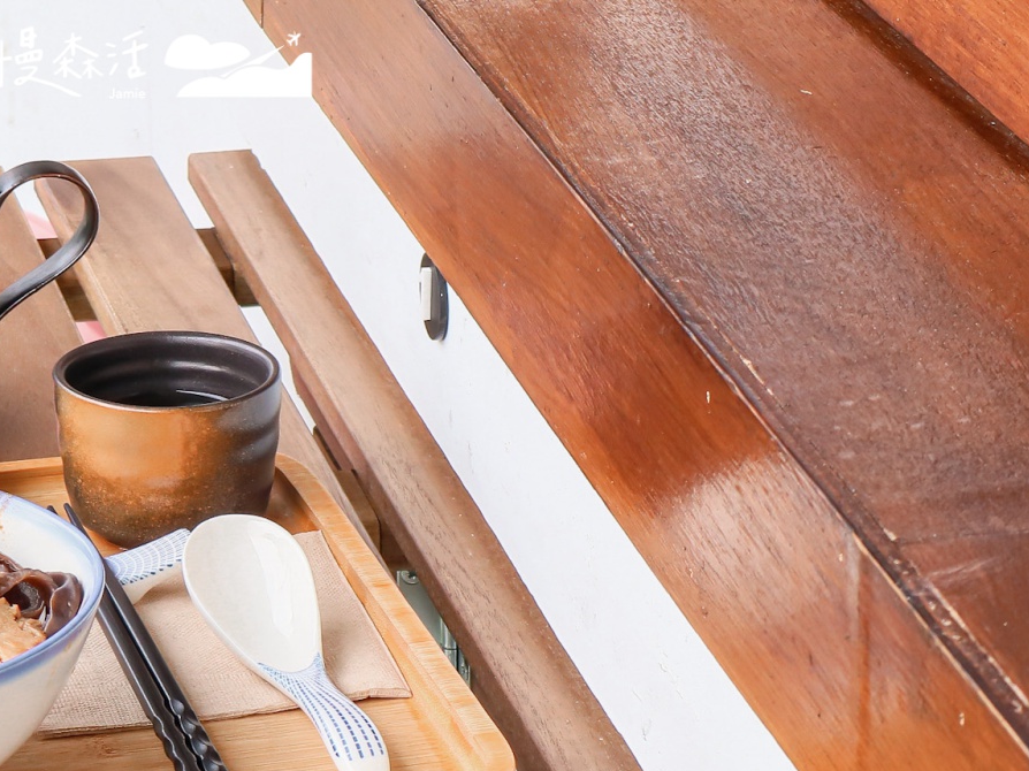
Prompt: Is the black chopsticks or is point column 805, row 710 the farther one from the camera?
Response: Measured from the camera, the farther of the black chopsticks and point column 805, row 710 is the black chopsticks.

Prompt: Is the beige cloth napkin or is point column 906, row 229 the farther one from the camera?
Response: Measured from the camera, the farther of the beige cloth napkin and point column 906, row 229 is the beige cloth napkin.

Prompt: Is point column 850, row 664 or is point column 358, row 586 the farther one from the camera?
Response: Measured from the camera, the farther of point column 850, row 664 and point column 358, row 586 is point column 358, row 586.

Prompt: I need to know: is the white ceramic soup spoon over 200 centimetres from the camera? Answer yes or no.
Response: No.

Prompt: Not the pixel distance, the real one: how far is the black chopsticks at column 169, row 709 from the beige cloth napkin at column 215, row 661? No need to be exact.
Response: A straight line from the black chopsticks at column 169, row 709 to the beige cloth napkin at column 215, row 661 would be 5 centimetres long.

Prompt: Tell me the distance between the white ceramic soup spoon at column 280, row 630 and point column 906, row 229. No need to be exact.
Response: The white ceramic soup spoon at column 280, row 630 and point column 906, row 229 sit about 26 centimetres from each other.

